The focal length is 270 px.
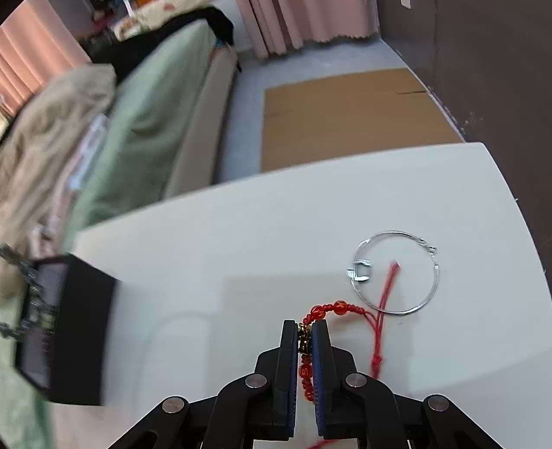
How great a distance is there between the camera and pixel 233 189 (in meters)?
0.219

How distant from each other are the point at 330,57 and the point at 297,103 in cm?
47.7

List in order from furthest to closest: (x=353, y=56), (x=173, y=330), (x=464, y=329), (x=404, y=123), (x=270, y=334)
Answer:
(x=353, y=56) > (x=404, y=123) > (x=173, y=330) > (x=270, y=334) > (x=464, y=329)

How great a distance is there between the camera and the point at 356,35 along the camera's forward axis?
1.178m

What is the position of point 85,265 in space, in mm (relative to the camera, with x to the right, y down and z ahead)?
(-160, 27, 179)

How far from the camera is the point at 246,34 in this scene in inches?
48.79

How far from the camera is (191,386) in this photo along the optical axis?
147 millimetres

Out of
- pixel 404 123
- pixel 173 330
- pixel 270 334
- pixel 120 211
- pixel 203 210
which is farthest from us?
pixel 404 123

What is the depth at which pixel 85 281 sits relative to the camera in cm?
17.7

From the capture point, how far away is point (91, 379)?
0.514 feet

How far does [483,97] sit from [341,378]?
811 millimetres

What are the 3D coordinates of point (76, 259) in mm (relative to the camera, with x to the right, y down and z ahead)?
(-163, 21, 172)

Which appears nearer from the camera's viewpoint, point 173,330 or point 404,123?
point 173,330

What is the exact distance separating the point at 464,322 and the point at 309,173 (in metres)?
0.149

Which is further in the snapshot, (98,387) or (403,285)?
(98,387)

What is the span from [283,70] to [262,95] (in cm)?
25.1

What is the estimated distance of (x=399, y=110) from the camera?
84.4cm

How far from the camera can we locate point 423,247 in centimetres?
14.4

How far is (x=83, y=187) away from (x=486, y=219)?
1.707ft

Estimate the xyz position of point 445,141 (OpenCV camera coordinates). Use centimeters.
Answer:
(53.7, -29.2, 71.5)

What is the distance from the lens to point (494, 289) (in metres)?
0.114

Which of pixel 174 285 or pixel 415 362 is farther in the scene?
pixel 174 285

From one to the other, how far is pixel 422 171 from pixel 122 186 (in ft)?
1.436
